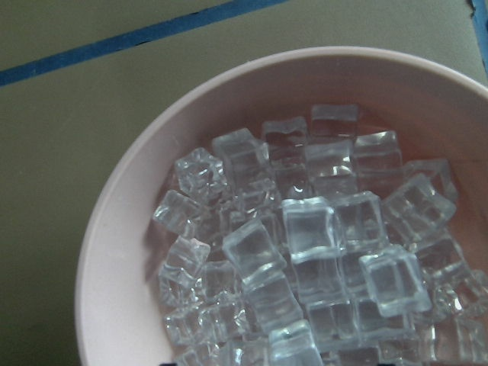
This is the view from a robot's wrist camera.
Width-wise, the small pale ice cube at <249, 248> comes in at 2.3 cm.
